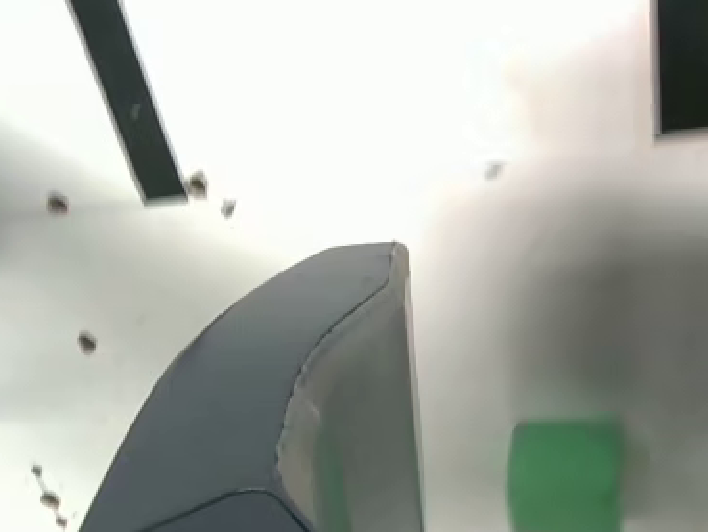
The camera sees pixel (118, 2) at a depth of 0.264 m.
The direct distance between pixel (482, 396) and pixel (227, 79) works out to 0.153 m.
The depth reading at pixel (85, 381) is 0.353 m.
